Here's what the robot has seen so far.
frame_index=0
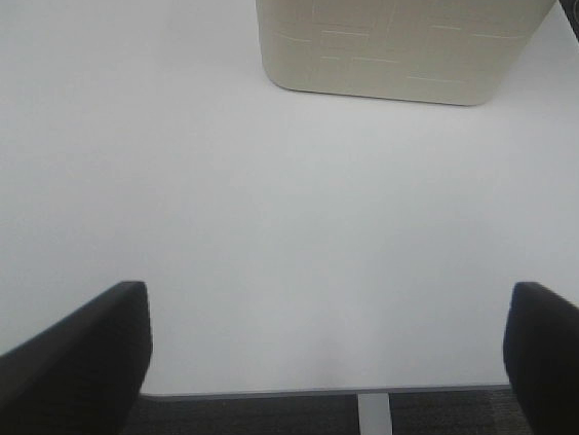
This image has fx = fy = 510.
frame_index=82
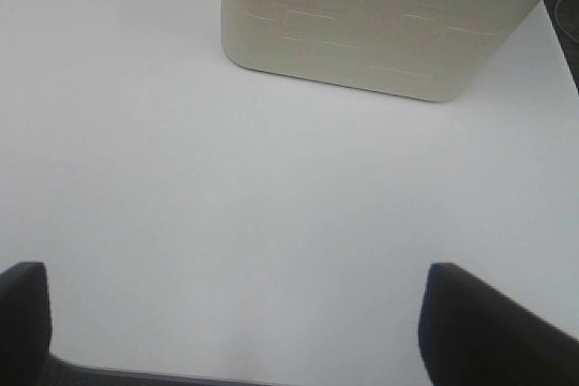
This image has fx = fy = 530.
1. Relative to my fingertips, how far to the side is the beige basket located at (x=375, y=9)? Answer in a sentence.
I need to move sideways to line up with the beige basket located at (x=375, y=9), and the move is 9.9 centimetres right.
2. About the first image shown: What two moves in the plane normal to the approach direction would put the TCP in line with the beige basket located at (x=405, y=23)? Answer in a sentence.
To aim the arm at the beige basket located at (x=405, y=23), jog it 6.0 centimetres right and 4.9 centimetres up.
